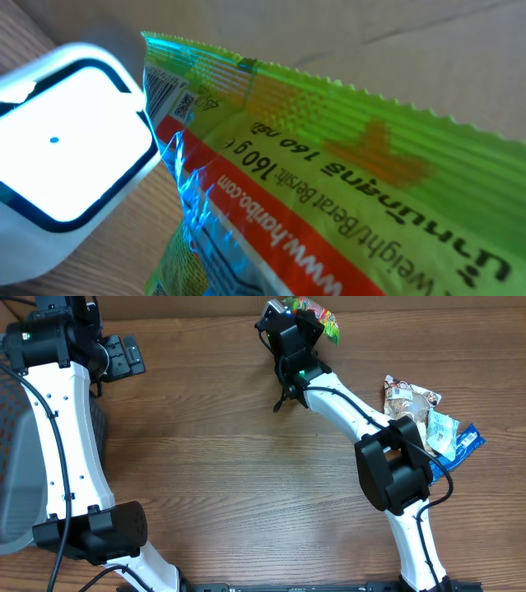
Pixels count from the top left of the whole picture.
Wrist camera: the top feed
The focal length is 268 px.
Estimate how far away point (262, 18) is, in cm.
19.8
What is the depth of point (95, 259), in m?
0.199
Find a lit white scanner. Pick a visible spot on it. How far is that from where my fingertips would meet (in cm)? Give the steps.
Where the fingertips would meet: pixel (260, 244), depth ≈ 9.5 cm
Lit white scanner: pixel (62, 156), depth ≈ 12.4 cm
Ahead = object depth - fingertip depth = 12.4 - 9.5 = 2.9 cm
Right of the fingertips ≈ -9.3 cm
Down from the fingertips ≈ -3.0 cm
Straight-line distance = sqrt(ahead^2 + right^2 + down^2) = sqrt(2.9^2 + (-9.3)^2 + (-3.0)^2) = 10.2 cm
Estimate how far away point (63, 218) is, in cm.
12.6
